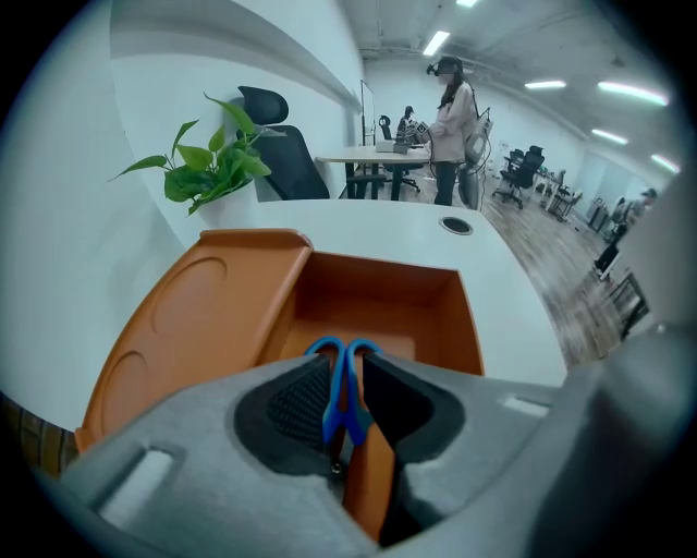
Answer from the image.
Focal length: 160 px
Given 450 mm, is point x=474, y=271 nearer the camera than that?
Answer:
Yes
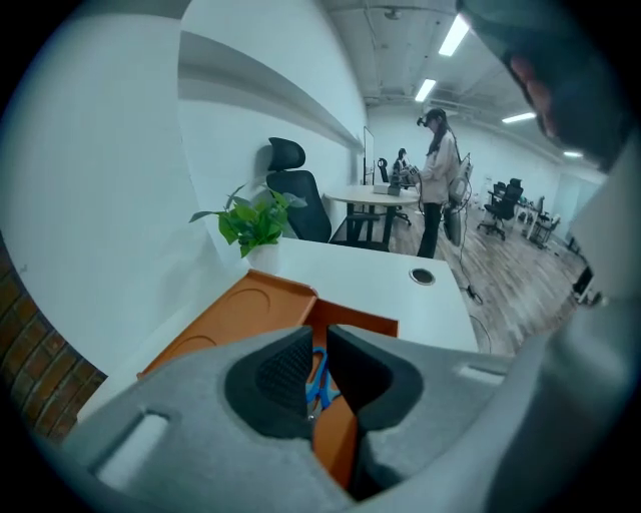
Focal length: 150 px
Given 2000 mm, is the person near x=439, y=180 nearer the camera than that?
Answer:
Yes
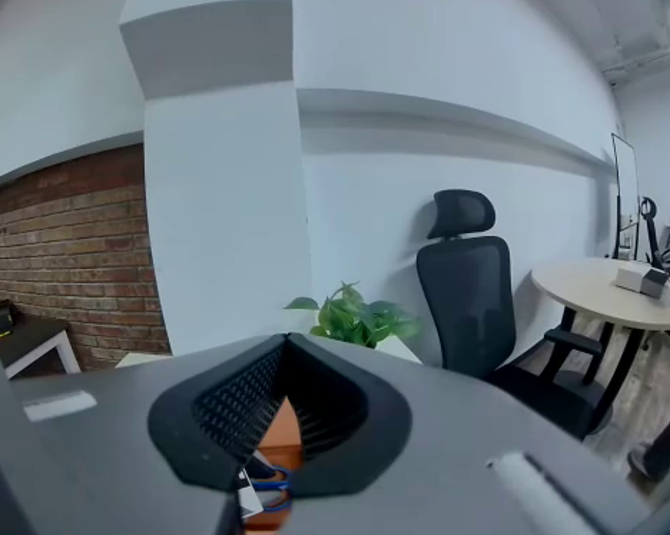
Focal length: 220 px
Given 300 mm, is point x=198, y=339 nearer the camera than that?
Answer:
No
